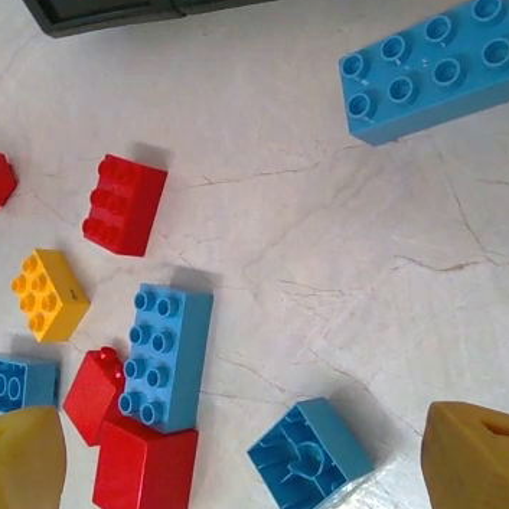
> Would it be false to say the small blue brick at [10, 382] is to the right of the long blue lego at [467, 61] from the camera's view? Format: JSON
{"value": "yes"}
> Starting at the long blue lego at [467, 61] in the picture, which horizontal direction leads toward the small blue brick at [10, 382], right or left? Format: JSON
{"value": "left"}
> Under the rule 'ignore the long blue lego at [467, 61] unless it is the nearer of it and the small blue brick at [10, 382] to the lens', is the long blue lego at [467, 61] ignored? Format: JSON
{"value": "no"}
